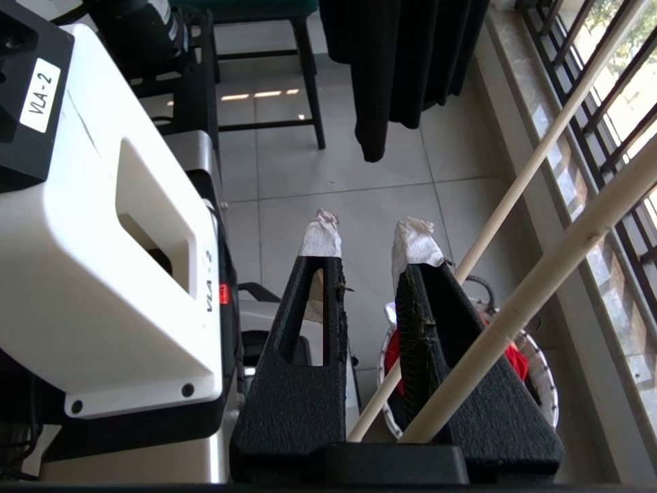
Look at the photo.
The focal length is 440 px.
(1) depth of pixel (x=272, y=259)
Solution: About 4.6 ft.
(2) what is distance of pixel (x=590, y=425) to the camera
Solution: 3.7 ft or so.
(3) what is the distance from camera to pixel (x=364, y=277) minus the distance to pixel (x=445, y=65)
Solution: It's 1.6 ft deeper.
